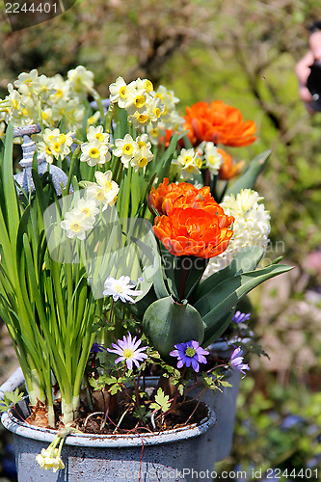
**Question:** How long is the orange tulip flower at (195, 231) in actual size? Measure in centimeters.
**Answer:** 7.8 centimeters.

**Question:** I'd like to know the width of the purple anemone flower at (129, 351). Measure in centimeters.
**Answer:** 3.8 centimeters.

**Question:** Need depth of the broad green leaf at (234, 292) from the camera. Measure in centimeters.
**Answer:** 77.2 centimeters.

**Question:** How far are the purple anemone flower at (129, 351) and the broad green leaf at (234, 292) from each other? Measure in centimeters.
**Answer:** 12.5 centimeters.

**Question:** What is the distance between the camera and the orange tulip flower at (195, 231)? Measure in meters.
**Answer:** 0.731 meters.

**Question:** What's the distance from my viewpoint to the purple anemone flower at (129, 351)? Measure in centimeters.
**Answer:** 77.8 centimeters.

